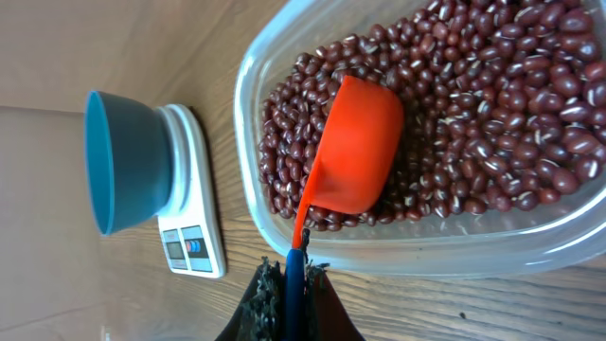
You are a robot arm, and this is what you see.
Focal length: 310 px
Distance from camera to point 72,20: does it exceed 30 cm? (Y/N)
Y.
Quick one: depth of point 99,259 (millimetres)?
About 998 mm.
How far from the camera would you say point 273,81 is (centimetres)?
About 16.9 cm.
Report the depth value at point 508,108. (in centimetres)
About 11.4 cm.
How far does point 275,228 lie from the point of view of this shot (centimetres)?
About 15.6 cm.
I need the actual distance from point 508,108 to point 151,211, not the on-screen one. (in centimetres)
About 34.8 cm.
